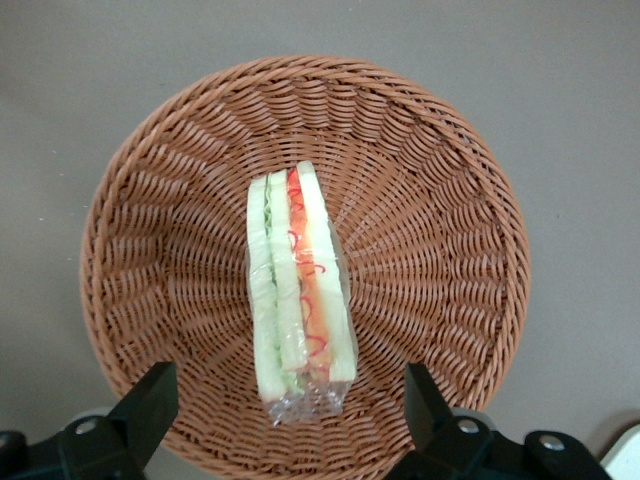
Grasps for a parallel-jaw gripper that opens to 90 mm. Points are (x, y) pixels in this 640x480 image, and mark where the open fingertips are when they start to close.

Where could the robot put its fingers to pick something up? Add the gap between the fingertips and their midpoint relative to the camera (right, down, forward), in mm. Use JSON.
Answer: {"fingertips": [[230, 301], [363, 268]], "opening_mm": 76, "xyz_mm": [-14, 22, 214]}

